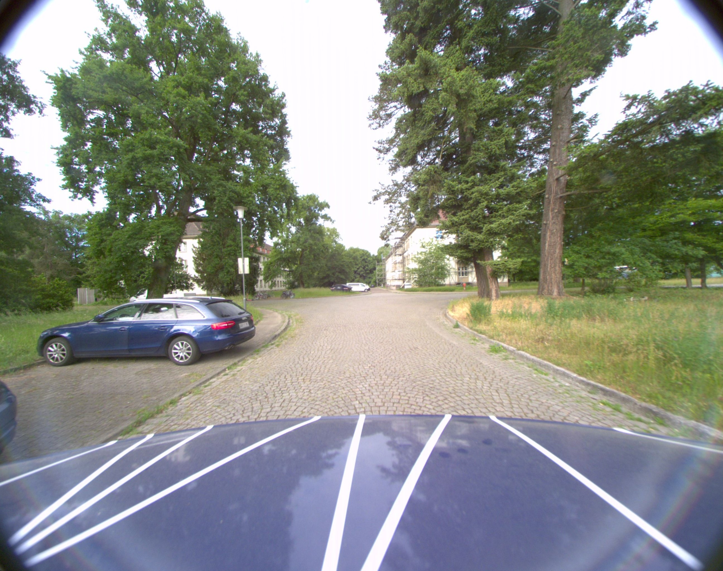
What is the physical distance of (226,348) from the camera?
218 inches

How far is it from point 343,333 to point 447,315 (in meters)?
6.04

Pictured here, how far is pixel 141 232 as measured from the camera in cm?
1769

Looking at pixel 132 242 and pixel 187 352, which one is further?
pixel 132 242

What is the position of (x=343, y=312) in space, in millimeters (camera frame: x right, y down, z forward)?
(-1160, 1452, 15019)

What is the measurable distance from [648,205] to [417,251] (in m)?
38.8

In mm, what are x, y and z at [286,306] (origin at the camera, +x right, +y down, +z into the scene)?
(-6818, 1595, 22524)

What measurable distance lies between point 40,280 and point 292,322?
21330 millimetres

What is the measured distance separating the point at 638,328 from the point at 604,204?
34.8 feet

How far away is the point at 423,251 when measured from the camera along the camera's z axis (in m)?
47.4

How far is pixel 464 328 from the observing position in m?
8.76

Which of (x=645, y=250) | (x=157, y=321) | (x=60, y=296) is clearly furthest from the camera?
(x=60, y=296)

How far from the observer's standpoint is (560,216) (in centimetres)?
1182

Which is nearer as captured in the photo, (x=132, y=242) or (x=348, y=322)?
(x=348, y=322)

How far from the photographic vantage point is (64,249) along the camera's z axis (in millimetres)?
61500

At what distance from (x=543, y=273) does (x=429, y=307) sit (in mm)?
6743

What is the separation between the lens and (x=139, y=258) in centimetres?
1733

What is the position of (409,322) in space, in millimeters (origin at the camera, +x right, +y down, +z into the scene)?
(2039, 1467, 11016)

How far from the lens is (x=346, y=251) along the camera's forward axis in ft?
258

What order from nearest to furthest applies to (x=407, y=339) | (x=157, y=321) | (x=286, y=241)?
(x=157, y=321), (x=407, y=339), (x=286, y=241)

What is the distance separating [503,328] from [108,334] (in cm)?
981

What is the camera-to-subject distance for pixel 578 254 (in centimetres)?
1191
